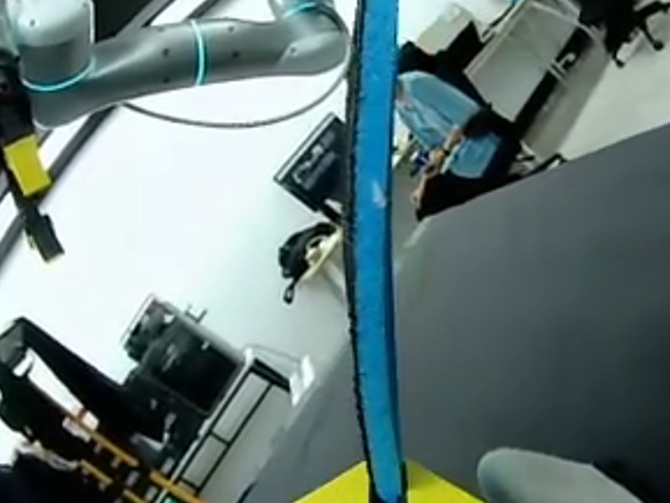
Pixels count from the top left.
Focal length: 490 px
point x=202, y=114 range from camera ... 314 centimeters
range to point x=98, y=24 ... 268 centimeters
foreground pick, point x=267, y=195 vs point x=497, y=193 ... point x=497, y=193
